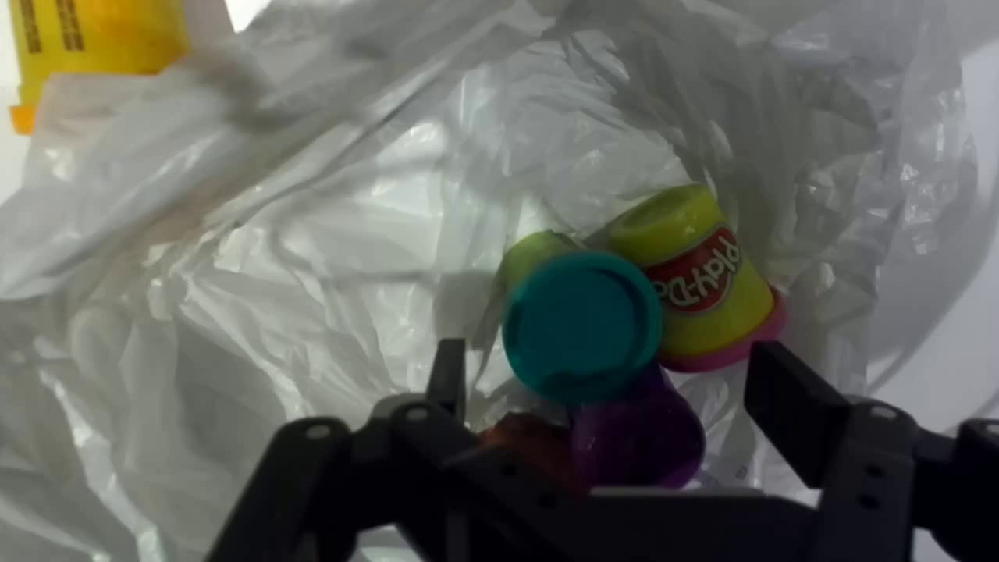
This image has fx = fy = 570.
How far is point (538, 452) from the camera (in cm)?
21.5
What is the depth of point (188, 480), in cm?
20.2
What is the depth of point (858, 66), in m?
0.150
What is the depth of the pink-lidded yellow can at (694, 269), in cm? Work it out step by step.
Actual span: about 6.5 cm
Edge pixels: (661, 193), (735, 362)
Apparent span = sqrt((735 - 661)^2 + (362 - 193)^2) = 184 px
Distance from the camera = focal length * actual span / apparent span = 570 * 6.5 / 184 = 20.1 cm
